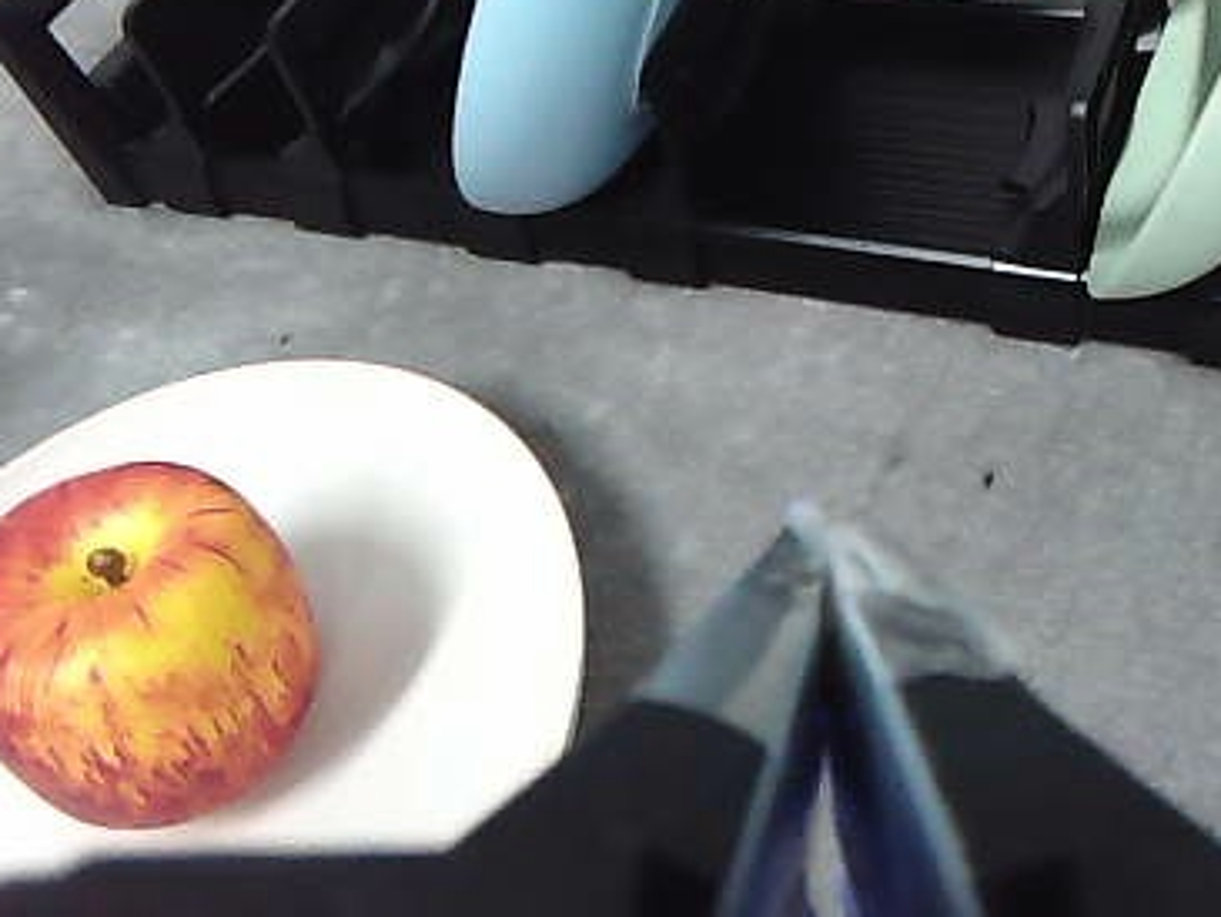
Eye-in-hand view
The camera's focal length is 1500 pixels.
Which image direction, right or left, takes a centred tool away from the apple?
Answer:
Right
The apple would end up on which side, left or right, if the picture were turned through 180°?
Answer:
Right
